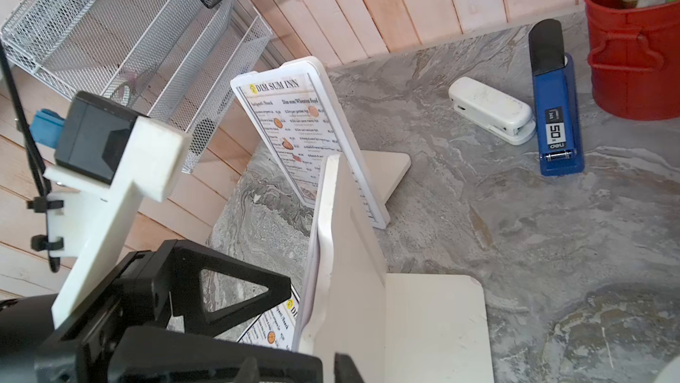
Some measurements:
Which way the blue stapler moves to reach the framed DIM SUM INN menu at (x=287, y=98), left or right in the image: left.
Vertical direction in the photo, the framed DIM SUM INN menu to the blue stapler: down.
